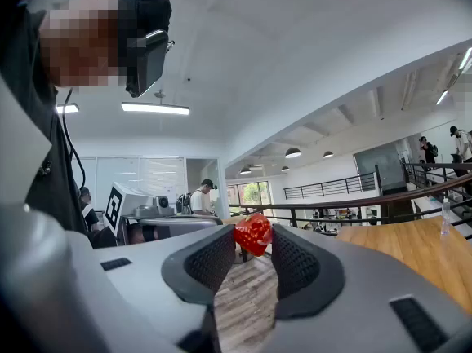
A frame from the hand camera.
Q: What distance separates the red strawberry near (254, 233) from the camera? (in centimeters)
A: 9.5
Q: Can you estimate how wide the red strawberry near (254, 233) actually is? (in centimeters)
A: 3.1
